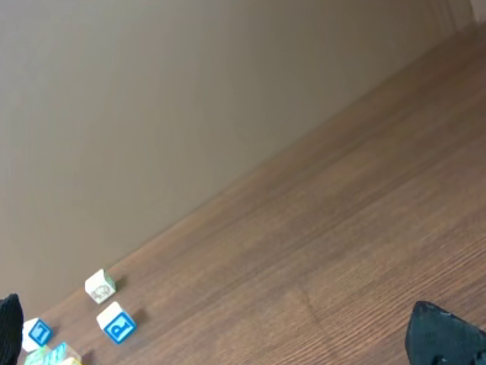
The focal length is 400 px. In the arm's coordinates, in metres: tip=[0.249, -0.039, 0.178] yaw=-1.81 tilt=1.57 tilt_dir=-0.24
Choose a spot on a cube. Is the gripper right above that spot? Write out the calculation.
Cube: at (115, 322)
Where the gripper would land: below the picture
Gap right in the picture ≈ -0.238 m
Gap up in the picture ≈ 0.268 m
Picture right, in the arm's axes = (cos(yaw), sin(yaw)) = (cos(-1.81), sin(-1.81)) = (-0.237, -0.972)
Picture up, in the arm's axes = (-sin(yaw), cos(yaw)) = (0.972, -0.237)
Move = gap right × picture right + gap up × picture up = -0.238 × (-0.237, -0.972) + 0.268 × (0.972, -0.237) = (0.317, 0.168) m
Target = tip + move = (0.249, -0.039) + (0.317, 0.168) = (0.566, 0.129) m
Distance to move = √(0.317² + 0.168²) = 0.359 m
Lined up (within 0.02 m)? 0.359 ≥ 0.02, so no
